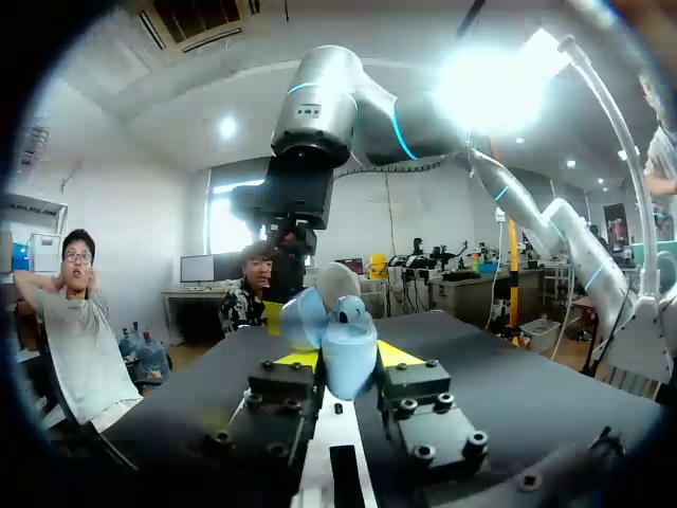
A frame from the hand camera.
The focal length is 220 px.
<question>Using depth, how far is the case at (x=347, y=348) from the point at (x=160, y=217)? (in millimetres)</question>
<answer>3073mm</answer>
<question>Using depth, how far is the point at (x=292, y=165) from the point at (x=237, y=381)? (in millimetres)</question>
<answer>352mm</answer>
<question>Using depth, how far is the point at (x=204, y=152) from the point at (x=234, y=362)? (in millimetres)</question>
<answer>2977mm</answer>
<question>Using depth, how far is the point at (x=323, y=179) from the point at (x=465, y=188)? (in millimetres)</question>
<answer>3181mm</answer>
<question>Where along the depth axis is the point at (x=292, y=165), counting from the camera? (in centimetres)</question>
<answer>21.1cm</answer>
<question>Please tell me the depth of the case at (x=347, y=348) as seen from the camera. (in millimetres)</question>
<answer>90mm</answer>
